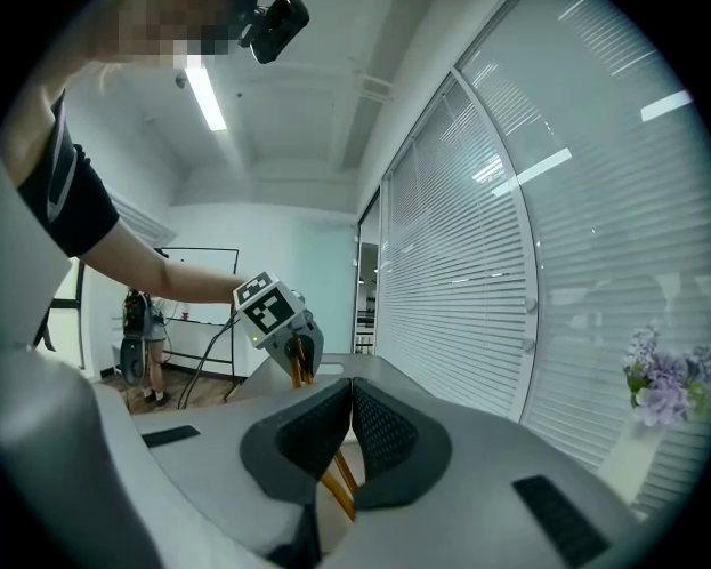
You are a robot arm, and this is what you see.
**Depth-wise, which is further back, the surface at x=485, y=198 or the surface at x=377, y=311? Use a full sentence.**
For the surface at x=485, y=198 versus the surface at x=377, y=311, the deeper object is the surface at x=377, y=311.

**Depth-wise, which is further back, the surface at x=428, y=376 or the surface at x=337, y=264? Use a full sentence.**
For the surface at x=428, y=376 versus the surface at x=337, y=264, the deeper object is the surface at x=337, y=264.

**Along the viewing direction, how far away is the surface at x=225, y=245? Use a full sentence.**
Seen from the camera, the surface at x=225, y=245 lies at a depth of 2.10 m.

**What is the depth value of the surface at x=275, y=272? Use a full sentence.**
Judging by eye, the surface at x=275, y=272 is 2.20 m from the camera.

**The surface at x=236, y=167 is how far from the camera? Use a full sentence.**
The surface at x=236, y=167 is at a depth of 2.30 m.

